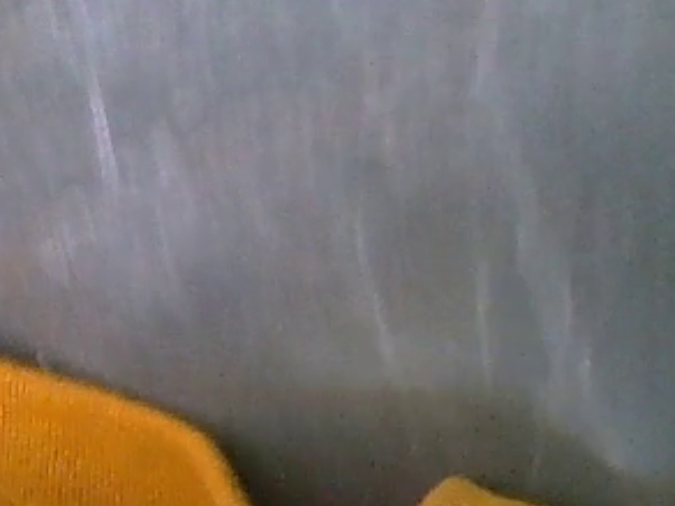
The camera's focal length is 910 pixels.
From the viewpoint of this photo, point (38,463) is 10.6 cm away.
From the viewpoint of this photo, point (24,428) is 10.6 cm away.
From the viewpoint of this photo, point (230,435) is 9.9 cm away.
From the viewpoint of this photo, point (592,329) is 7.8 cm away.
